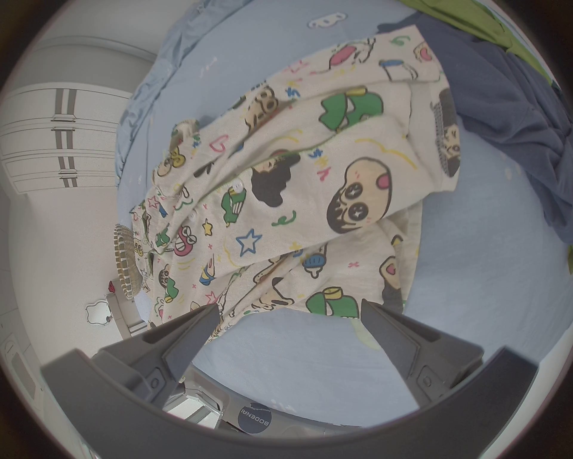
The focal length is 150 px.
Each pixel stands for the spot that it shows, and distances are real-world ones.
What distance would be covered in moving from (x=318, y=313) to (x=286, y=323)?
4.5 centimetres

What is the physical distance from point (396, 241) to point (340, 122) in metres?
0.10

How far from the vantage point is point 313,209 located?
112 mm

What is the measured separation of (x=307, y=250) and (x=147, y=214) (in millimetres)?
309

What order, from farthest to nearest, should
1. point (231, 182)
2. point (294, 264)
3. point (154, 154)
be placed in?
point (154, 154) > point (231, 182) > point (294, 264)

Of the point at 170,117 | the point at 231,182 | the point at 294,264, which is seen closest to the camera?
the point at 294,264

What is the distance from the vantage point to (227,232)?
0.15 meters

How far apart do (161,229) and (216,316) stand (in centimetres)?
25.2

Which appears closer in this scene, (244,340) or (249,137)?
(249,137)

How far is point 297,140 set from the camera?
0.12m

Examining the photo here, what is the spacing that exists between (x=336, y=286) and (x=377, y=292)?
0.107ft

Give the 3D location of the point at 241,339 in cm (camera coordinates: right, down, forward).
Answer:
(-6.4, 15.8, 19.1)

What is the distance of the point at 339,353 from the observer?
12.7cm

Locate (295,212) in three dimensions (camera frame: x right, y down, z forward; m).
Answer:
(0.008, -0.013, 0.121)

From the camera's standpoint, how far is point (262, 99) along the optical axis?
11.3 cm

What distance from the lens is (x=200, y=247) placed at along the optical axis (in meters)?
0.20

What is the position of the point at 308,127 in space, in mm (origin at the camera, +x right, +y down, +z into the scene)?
(18, -85, 114)

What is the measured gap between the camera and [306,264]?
0.12 meters

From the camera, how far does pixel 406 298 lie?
0.10 metres

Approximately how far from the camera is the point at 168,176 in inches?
6.17

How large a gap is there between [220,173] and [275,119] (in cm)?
8.0

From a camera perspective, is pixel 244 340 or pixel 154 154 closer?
pixel 244 340

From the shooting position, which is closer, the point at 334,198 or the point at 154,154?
the point at 334,198
